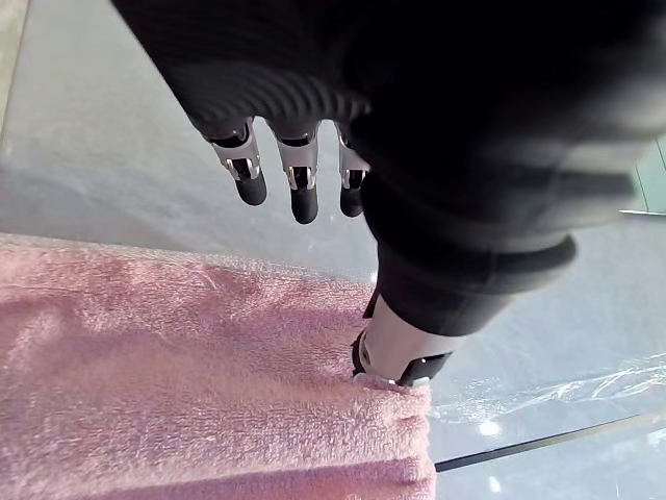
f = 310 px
Between pixel 394,352 and the towel at 187,375, the one lying at greater depth is the towel at 187,375.
Pixel 567,461 lies at roughly 27 centimeters from the camera.
From where the picture was taken, pixel 95,332 is about 15 centimeters away.
Checking pixel 385,464 against pixel 462,289, the farther from the camera turns out to be pixel 385,464.
Between the towel at 187,375 and pixel 394,352, the distance is 10 centimeters.
The scene depth at pixel 457,218 is 6 centimeters.
